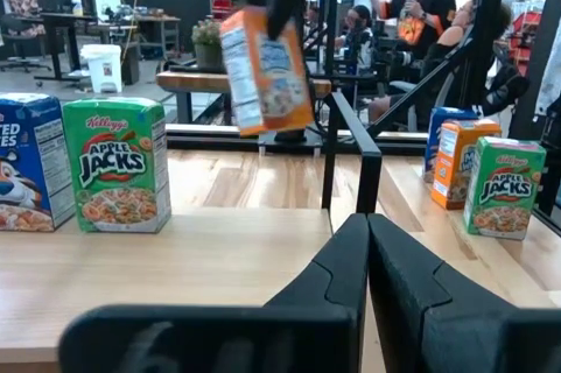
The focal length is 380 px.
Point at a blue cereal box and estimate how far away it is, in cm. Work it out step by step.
Pixel: (15, 173)
Edge pixels: (17, 93), (17, 230)
Apparent size = 230 - 93 = 137 px
True size: about 12.5 cm
Depth = focal length * true size / apparent size = 380 * 12.5 / 137 = 34.7 cm
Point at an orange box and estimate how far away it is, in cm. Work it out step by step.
Pixel: (462, 133)
Edge pixels: (435, 200), (475, 121)
Apparent size = sqrt((475 - 435)^2 + (200 - 121)^2) = 89 px
True size: about 13.1 cm
Depth = focal length * true size / apparent size = 380 * 13.1 / 89 = 55.9 cm
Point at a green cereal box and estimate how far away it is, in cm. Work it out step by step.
Pixel: (509, 159)
Edge pixels: (495, 236), (512, 140)
Apparent size = sqrt((512 - 495)^2 + (236 - 140)^2) = 97 px
True size: about 12.5 cm
Depth = focal length * true size / apparent size = 380 * 12.5 / 97 = 49.0 cm
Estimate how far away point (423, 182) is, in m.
0.64
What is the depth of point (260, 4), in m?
0.42
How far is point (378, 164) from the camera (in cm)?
18.2
